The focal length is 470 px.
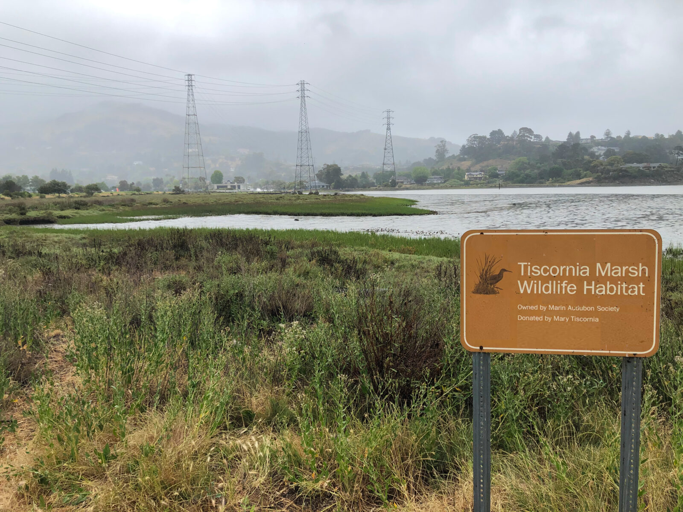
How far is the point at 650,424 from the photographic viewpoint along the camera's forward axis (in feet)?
10.5

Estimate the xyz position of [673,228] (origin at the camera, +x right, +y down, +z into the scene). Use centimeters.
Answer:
(1988, -165, 2792)

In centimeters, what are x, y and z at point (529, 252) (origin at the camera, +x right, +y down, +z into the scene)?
(95, -2, 236)

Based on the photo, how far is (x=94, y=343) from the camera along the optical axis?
14.3ft

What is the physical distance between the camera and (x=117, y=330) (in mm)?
4652

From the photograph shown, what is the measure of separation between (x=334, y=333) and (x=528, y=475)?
107 inches

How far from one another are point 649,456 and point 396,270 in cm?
858

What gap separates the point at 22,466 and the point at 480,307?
10.4ft

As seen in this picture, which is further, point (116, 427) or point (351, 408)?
point (351, 408)

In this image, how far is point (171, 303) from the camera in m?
5.41

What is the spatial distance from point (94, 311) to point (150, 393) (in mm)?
1102

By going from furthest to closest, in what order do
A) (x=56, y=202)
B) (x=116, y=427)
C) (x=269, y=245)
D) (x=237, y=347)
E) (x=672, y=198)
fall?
(x=672, y=198) → (x=56, y=202) → (x=269, y=245) → (x=237, y=347) → (x=116, y=427)

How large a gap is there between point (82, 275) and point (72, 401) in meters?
6.03

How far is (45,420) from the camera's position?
3.38 meters

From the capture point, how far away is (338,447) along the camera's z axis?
3.03 metres

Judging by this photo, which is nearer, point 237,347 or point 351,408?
point 351,408

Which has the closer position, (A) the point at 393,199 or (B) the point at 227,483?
(B) the point at 227,483

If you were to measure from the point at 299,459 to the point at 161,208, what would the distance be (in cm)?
5700

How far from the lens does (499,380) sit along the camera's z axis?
4.05m

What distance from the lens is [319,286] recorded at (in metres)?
8.06

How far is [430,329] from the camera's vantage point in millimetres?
4969

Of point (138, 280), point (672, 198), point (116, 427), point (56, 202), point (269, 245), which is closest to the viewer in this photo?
point (116, 427)

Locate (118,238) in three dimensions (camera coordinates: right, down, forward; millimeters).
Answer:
(-9898, -766, 20672)
